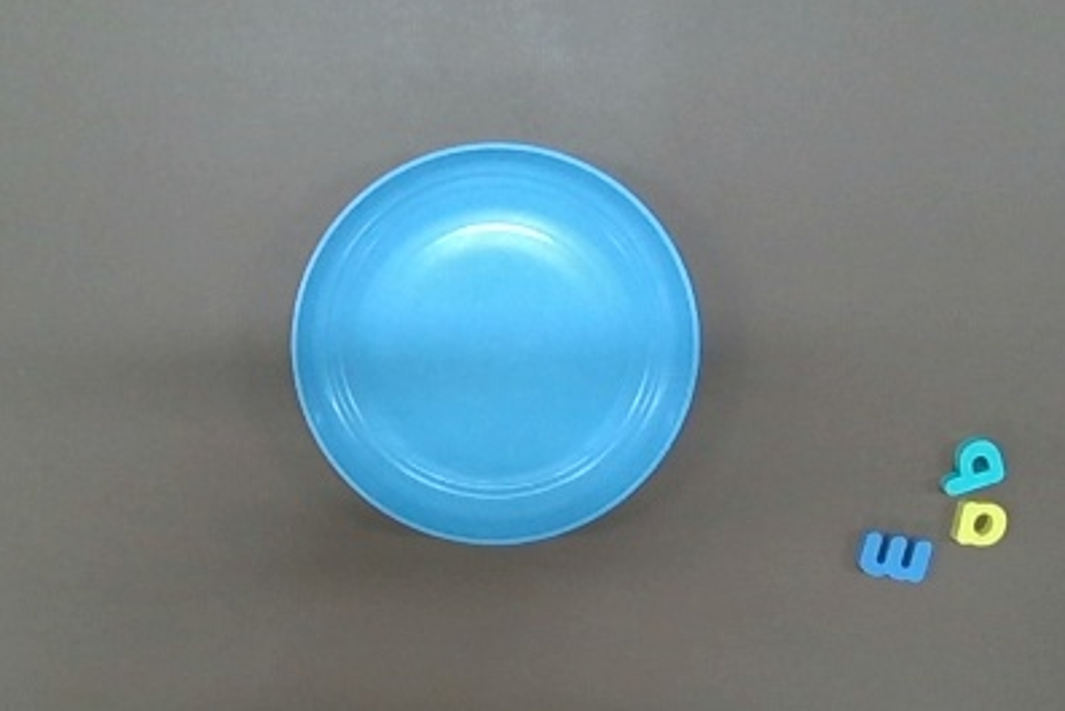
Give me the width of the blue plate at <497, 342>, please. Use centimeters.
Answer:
roughly 19.8 centimeters
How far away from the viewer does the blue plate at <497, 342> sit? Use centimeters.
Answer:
roughly 52.2 centimeters
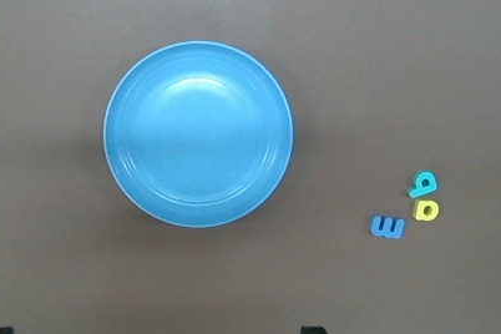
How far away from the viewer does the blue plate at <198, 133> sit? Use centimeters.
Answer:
roughly 52.2 centimeters
